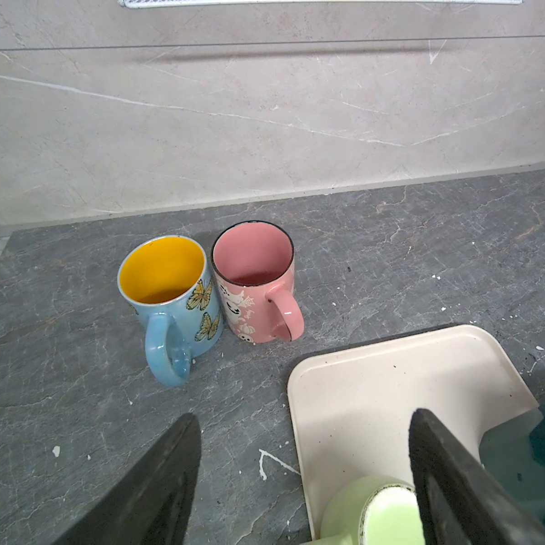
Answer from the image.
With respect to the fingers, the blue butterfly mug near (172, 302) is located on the left.
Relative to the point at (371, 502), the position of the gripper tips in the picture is higher.
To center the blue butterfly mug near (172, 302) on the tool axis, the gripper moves 12.0 cm left and 7.2 cm down.
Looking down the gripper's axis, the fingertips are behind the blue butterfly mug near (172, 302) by 17.4 cm.
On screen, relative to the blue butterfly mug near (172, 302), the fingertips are lower.
